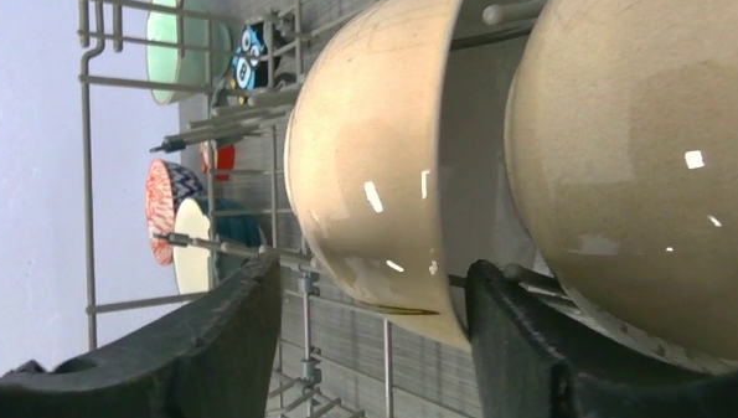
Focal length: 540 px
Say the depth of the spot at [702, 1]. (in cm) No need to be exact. 8 centimetres.
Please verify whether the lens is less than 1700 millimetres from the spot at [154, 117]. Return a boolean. True
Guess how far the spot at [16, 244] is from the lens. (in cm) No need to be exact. 67 centimetres.
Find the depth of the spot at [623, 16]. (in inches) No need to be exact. 3 inches.
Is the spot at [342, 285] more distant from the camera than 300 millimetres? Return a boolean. False
